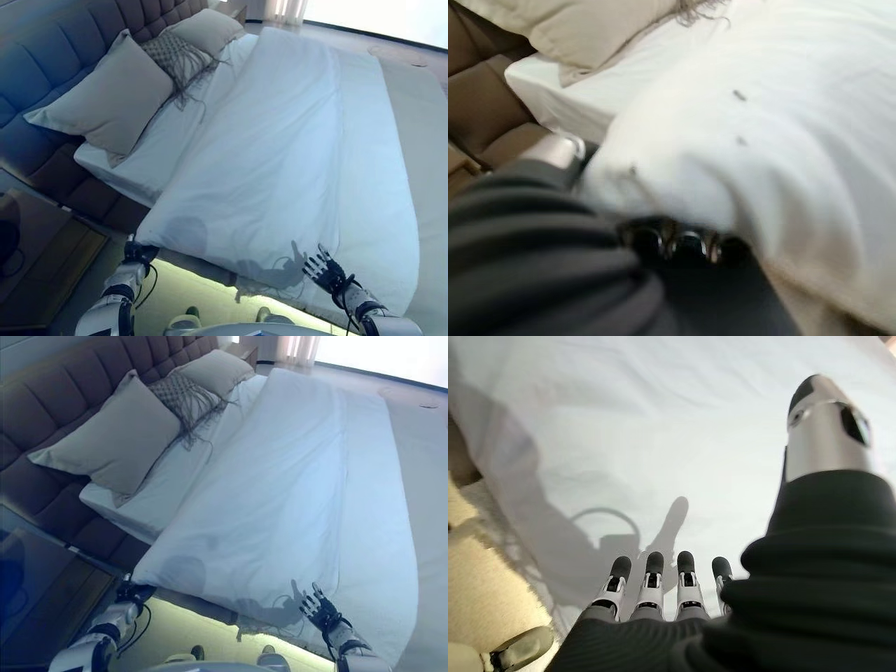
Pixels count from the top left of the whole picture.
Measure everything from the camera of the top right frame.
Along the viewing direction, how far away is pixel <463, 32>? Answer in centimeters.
about 57.7 centimetres
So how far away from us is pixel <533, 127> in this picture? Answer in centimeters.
about 68.6 centimetres
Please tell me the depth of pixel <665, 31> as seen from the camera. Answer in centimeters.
about 73.0 centimetres
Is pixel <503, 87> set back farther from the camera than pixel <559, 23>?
yep
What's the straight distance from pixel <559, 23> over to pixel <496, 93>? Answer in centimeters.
about 27.6 centimetres
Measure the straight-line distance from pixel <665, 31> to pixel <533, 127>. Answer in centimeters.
about 52.0 centimetres
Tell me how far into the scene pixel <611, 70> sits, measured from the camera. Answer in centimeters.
about 56.9 centimetres
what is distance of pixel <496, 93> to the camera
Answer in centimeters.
about 64.2 centimetres
